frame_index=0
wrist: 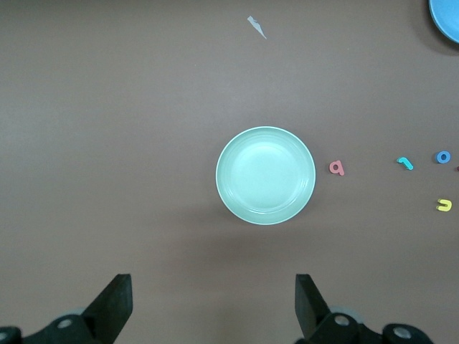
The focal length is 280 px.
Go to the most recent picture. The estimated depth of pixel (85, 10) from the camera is 557 mm.
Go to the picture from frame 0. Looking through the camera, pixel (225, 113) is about 564 mm away.
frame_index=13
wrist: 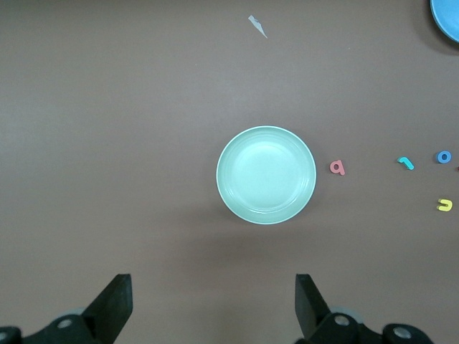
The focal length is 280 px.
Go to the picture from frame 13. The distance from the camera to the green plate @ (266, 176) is 567 mm.
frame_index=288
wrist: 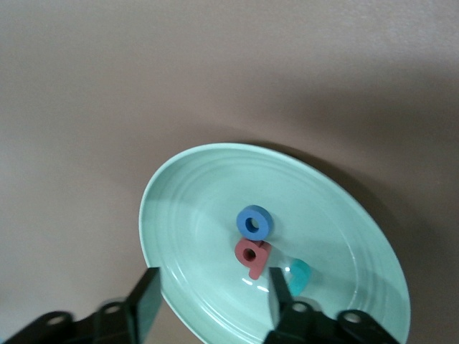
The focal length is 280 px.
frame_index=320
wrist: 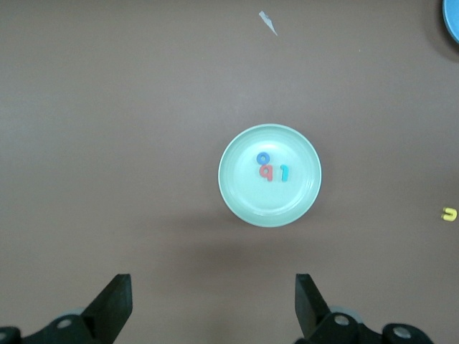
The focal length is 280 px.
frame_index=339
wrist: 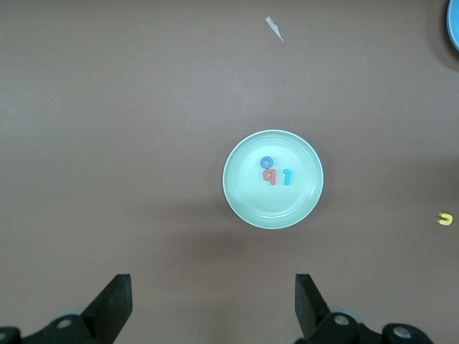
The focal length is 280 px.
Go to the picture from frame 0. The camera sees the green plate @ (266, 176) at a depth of 567 mm.
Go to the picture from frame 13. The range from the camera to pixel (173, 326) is 626 mm.
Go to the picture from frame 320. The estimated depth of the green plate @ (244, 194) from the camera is 550 mm.
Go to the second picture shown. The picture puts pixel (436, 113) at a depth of 540 mm.
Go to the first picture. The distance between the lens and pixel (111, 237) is 609 mm.
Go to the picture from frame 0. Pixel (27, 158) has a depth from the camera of 600 mm.
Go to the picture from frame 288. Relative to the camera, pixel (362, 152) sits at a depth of 151 mm.
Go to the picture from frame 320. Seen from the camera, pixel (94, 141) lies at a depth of 560 mm.
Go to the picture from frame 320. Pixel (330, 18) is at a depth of 523 mm.
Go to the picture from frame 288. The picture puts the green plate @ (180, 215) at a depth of 221 mm.
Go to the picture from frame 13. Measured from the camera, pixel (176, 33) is 551 mm away.
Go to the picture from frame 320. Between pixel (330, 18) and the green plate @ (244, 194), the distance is 374 mm.
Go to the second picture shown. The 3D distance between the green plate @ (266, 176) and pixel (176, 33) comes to 338 mm.
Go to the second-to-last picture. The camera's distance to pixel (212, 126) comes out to 550 mm.
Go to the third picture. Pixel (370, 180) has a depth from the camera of 153 mm.
